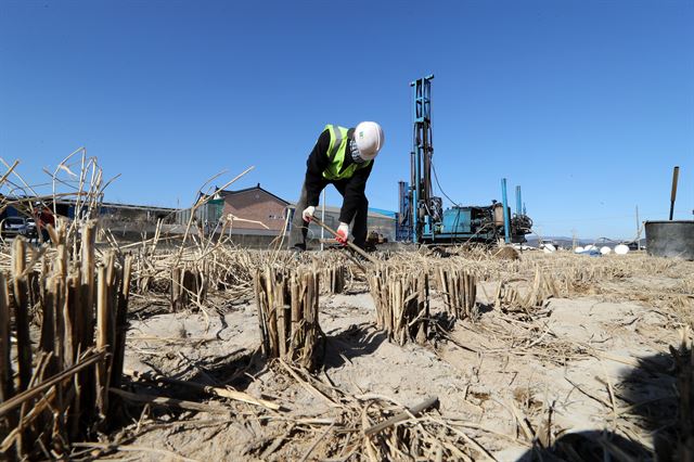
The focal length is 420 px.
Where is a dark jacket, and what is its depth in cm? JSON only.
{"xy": [342, 185], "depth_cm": 343.5}
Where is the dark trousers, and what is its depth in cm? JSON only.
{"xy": [303, 225], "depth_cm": 331.7}
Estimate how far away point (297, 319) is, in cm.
140.4
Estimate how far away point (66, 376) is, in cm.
106.9
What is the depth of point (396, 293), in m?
1.62
